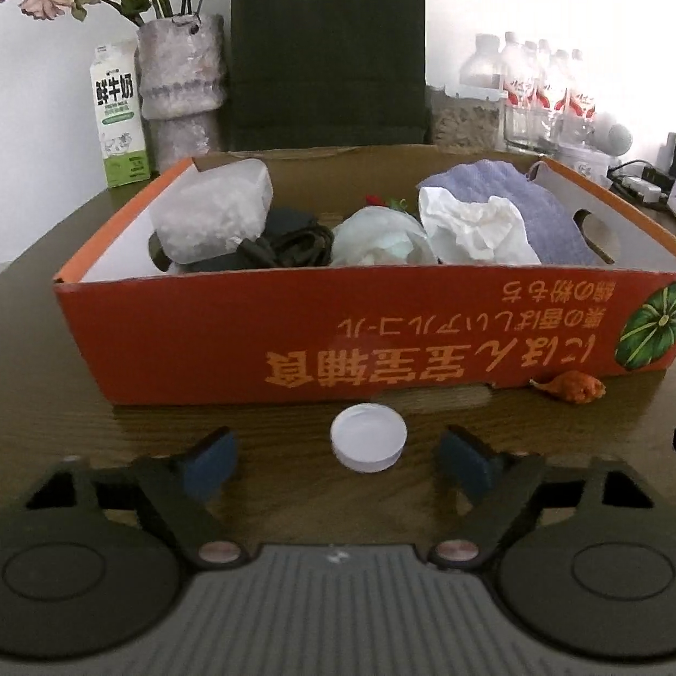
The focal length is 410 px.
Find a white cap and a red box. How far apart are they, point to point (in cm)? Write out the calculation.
White cap: pixel (368, 440), depth ≈ 16.0 cm
Red box: pixel (370, 339), depth ≈ 16.0 cm
Gap in the image plane ≈ 4.1 cm
Depth gap = 16.0 - 16.0 = 0.0 cm
Straight-line distance = sqrt(gap in the image plane^2 + depth gap^2) = sqrt(4.1^2 + 0.0^2) = 4.1 cm
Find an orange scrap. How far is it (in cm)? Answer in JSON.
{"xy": [573, 388], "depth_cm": 17.6}
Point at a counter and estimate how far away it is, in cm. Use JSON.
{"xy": [44, 404], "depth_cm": 18.5}
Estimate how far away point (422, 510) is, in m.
0.14
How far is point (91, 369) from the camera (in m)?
0.17
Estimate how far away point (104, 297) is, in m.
0.14
